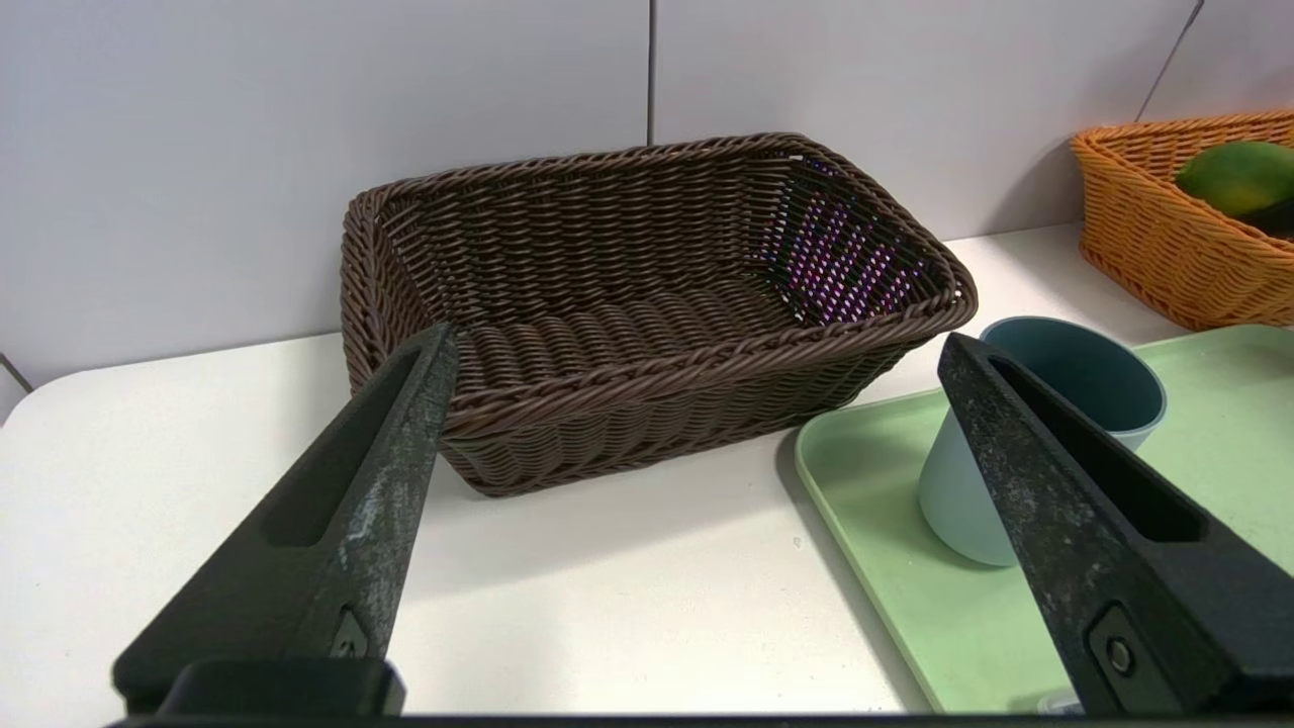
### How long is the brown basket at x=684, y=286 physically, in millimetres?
That's around 293 millimeters.

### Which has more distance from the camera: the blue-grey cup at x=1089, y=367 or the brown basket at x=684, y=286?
My answer is the brown basket.

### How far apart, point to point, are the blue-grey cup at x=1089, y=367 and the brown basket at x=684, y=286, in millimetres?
Around 250 millimeters, point to point.

